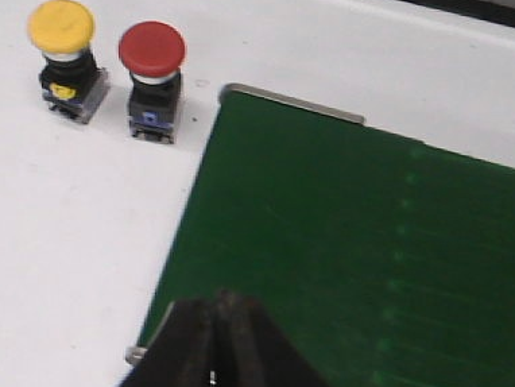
open gripper how much for the red-capped button at (151, 47)? I need it in cm. Round it. Use a full sentence.
The breadth of the red-capped button at (151, 47) is about 4 cm.
The red-capped button at (151, 47) and the yellow button at (62, 23): distance? I need it in cm. Round it. Use a full sentence.
As the crow flies, the red-capped button at (151, 47) to the yellow button at (62, 23) is 5 cm.
